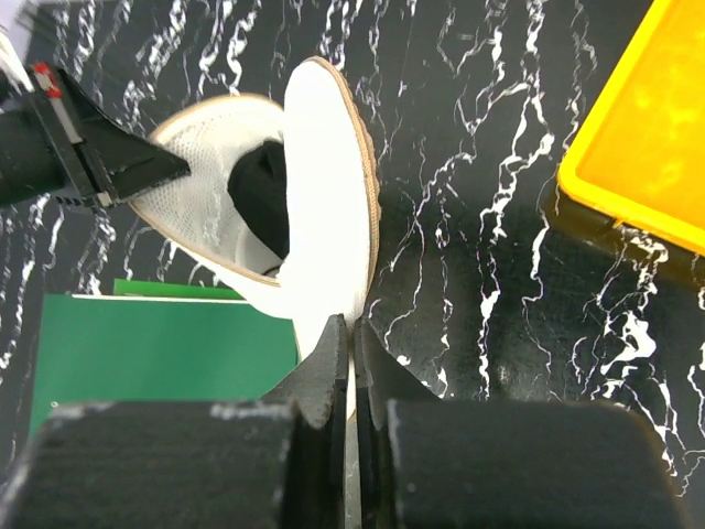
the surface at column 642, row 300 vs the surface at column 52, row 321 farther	surface at column 52, row 321
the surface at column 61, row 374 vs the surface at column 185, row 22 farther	surface at column 185, row 22
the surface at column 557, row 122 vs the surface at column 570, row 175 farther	surface at column 557, row 122
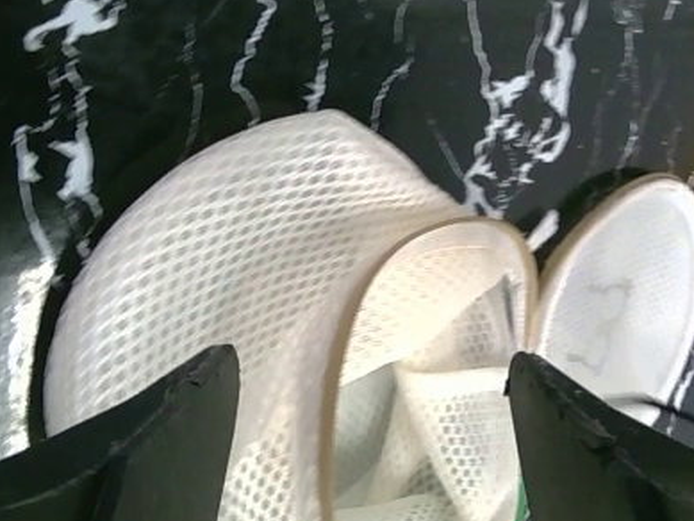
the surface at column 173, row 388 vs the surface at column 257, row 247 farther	surface at column 257, row 247
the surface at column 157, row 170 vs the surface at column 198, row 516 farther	surface at column 157, row 170
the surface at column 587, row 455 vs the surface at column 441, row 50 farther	surface at column 441, row 50
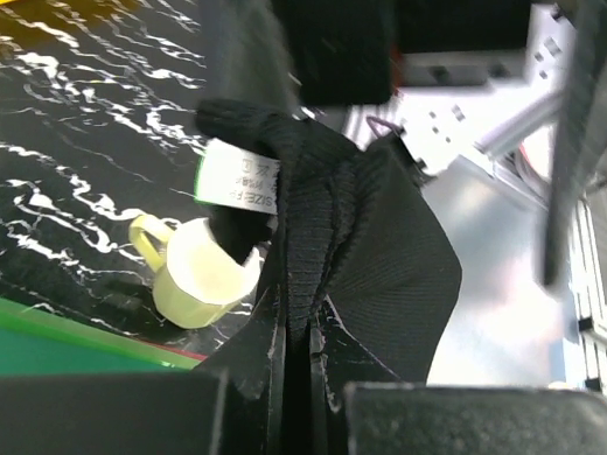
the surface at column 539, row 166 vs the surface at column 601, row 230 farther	surface at column 601, row 230
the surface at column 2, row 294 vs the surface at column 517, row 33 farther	surface at column 2, row 294
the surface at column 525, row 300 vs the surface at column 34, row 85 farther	surface at column 525, row 300
